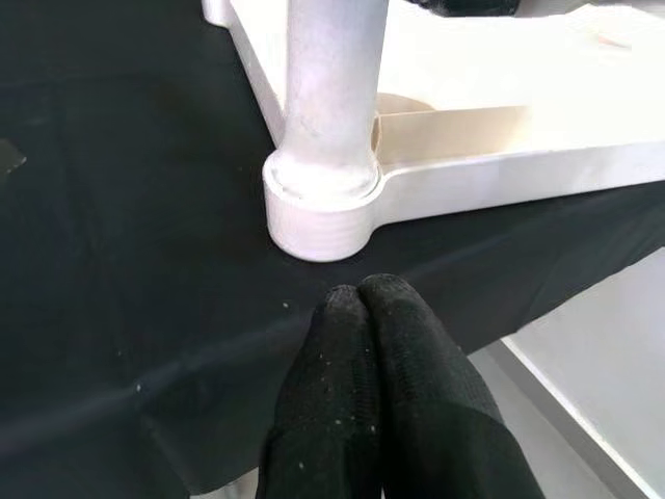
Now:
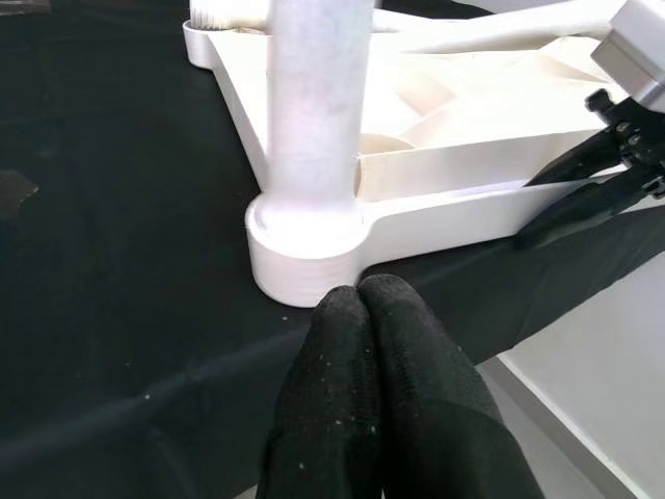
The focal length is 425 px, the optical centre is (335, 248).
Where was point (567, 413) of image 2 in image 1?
[565, 395]
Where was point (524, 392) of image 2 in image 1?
[522, 374]
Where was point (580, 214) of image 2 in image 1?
moved
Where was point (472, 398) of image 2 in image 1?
on the gripper
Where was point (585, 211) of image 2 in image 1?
moved
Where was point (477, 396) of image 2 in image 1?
on the gripper
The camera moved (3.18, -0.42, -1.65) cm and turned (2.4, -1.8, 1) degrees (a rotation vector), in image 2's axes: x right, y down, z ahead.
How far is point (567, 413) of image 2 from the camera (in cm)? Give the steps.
Match in image 1: (565, 395)
Lens distortion: small
With the camera's turn undone = (565, 395) rotated by (-2.4, 1.8, -1) degrees = (589, 414)
Shift in x = 589 - 567 = 22 px
Pixels from centre = 589 - 335 = 254 px
Depth = (focal length * move right - pixels from centre * move ahead) / shift = (425 * 3.18 - 254 * (-1.65)) / 22 = (1351.5 - (-419.1)) / 22 = 1770.6 / 22 = 80.5 cm
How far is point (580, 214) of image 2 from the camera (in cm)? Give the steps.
Match in image 1: it moved, so can't triangulate
Estimated depth ≈ 24.4 cm
